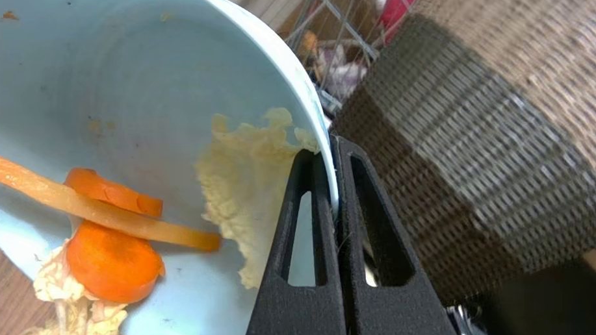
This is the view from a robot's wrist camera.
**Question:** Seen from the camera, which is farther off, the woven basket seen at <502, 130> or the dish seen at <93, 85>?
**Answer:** the woven basket

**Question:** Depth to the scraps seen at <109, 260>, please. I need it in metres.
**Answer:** about 0.140 metres

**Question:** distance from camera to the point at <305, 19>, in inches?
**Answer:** about 44.7 inches

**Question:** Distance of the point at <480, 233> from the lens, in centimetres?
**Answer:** about 50.2 centimetres

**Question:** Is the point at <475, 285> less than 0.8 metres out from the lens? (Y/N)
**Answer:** Y

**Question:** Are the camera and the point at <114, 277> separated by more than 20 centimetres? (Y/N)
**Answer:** N

